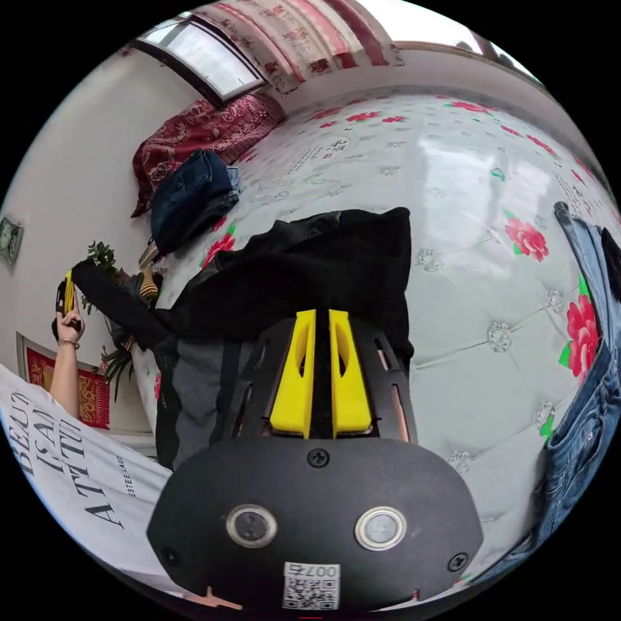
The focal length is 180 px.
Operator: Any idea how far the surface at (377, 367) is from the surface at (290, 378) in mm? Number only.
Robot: 38
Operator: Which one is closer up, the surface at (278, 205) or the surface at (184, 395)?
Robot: surface at (184, 395)
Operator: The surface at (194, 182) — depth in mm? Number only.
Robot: 431
